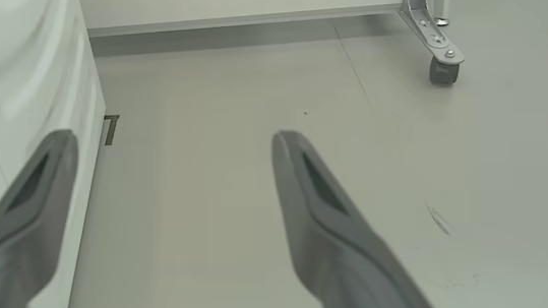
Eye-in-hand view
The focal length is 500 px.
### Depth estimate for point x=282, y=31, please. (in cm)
105.4

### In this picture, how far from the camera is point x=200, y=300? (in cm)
57.5

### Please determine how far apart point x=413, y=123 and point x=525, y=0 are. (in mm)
517

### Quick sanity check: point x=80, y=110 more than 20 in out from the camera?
yes

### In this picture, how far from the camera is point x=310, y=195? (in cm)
10.3

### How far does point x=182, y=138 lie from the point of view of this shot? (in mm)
791

